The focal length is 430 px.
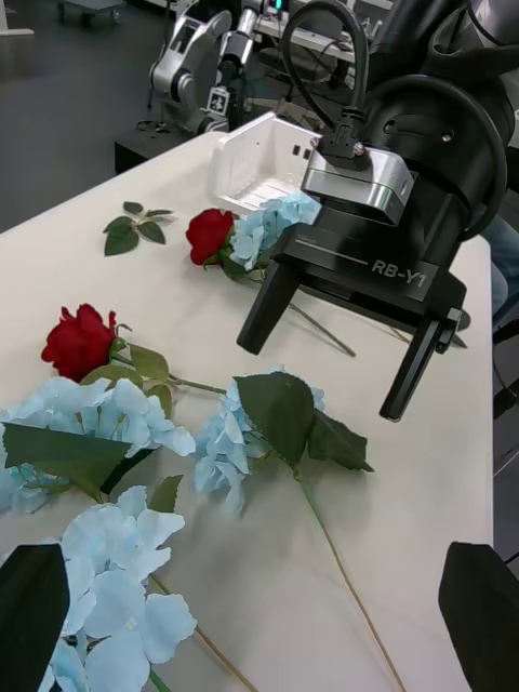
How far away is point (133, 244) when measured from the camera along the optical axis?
2.128 ft

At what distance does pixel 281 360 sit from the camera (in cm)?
55.0

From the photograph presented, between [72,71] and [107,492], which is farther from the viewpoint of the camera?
[72,71]

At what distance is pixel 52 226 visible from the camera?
2.109 feet

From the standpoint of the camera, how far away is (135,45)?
13.860ft

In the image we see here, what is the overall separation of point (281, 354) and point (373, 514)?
224 mm

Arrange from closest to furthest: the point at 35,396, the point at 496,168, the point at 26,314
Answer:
the point at 496,168 → the point at 35,396 → the point at 26,314

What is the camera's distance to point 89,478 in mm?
325

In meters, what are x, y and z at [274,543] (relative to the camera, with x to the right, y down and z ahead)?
(0.015, 0.179, 0.385)

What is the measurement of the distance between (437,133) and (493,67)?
0.126ft

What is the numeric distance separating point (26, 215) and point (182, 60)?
3.229 ft

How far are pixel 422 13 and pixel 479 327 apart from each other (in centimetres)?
57.6

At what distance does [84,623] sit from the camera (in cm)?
22.7

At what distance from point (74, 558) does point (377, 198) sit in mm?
263

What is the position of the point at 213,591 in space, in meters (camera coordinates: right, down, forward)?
(-0.036, 0.202, 0.346)

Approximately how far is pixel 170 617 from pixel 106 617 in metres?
0.04

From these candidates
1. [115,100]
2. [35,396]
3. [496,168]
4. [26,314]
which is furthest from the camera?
[115,100]

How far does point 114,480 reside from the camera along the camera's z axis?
37.6 centimetres

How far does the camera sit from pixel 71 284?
564 mm

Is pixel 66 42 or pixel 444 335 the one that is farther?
pixel 66 42

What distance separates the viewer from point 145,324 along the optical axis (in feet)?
1.78

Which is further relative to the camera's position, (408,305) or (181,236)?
(181,236)

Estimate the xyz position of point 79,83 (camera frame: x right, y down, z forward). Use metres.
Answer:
(-1.345, -1.993, 3.174)
